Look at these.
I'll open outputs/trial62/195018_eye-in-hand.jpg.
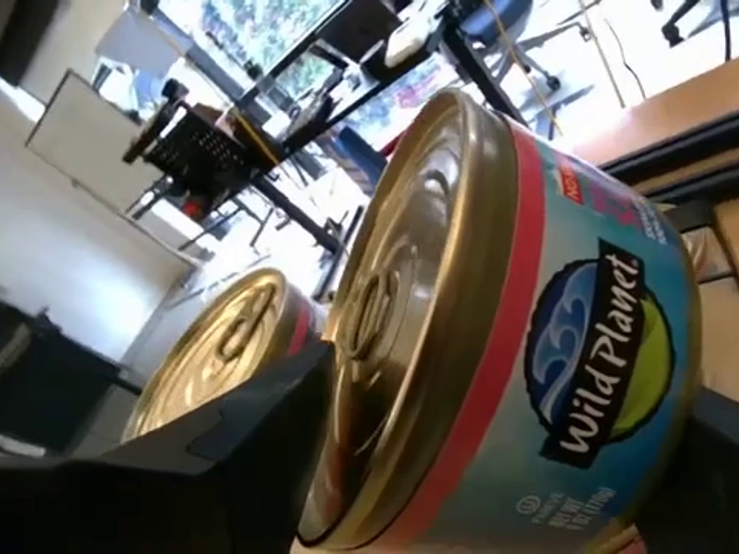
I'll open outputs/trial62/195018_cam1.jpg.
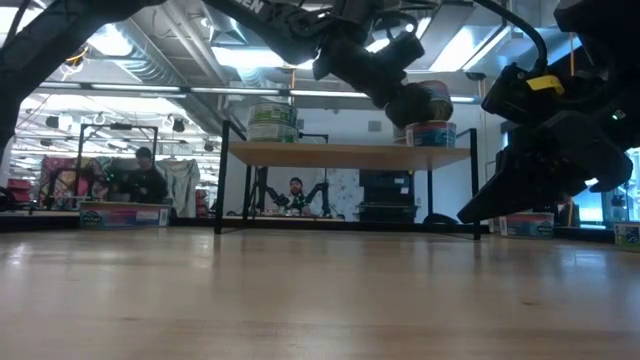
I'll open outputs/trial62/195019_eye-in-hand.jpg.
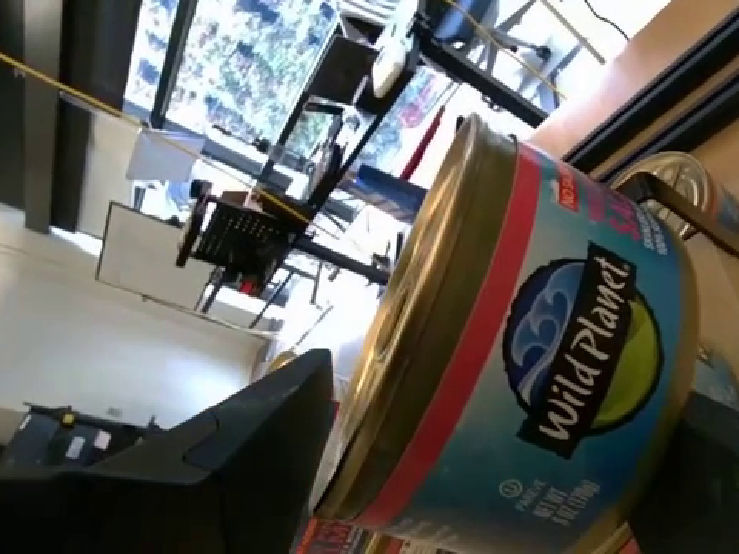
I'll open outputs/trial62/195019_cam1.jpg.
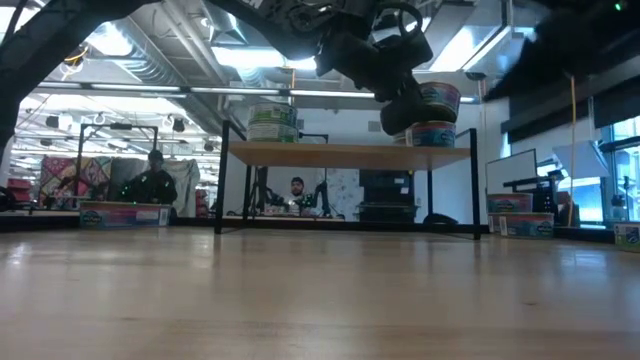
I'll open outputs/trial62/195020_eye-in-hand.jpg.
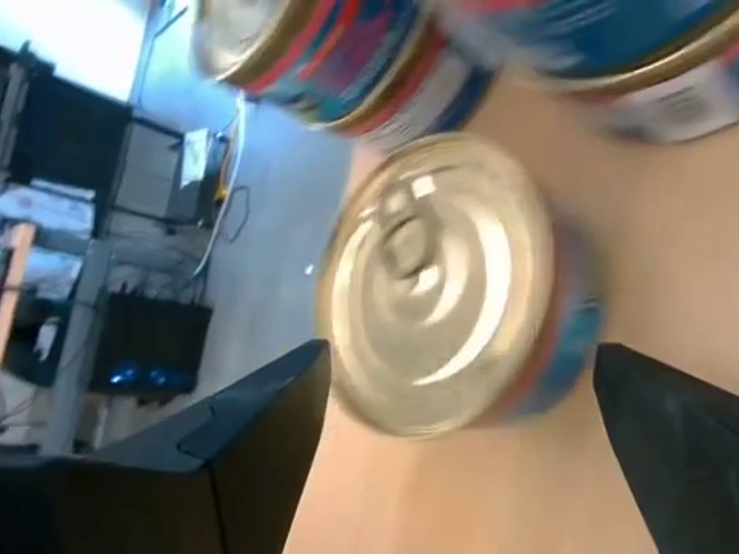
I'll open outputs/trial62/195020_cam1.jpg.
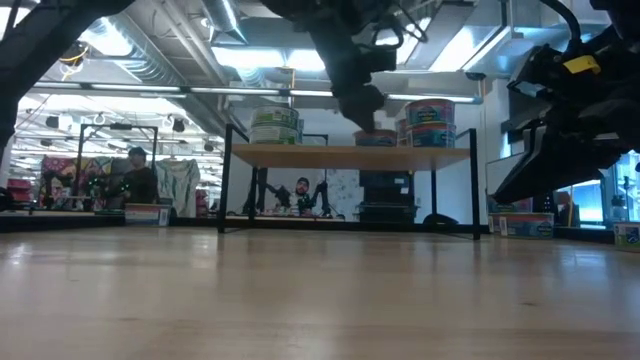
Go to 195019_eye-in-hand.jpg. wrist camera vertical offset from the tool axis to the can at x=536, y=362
2.0 centimetres up
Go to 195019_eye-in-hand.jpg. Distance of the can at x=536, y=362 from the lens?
7.1 centimetres
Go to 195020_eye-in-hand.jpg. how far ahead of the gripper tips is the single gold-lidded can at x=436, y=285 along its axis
2.2 centimetres
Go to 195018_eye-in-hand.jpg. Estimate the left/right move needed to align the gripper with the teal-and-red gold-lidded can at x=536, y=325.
0.7 centimetres right
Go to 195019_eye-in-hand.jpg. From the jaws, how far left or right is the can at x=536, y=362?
0.7 centimetres right
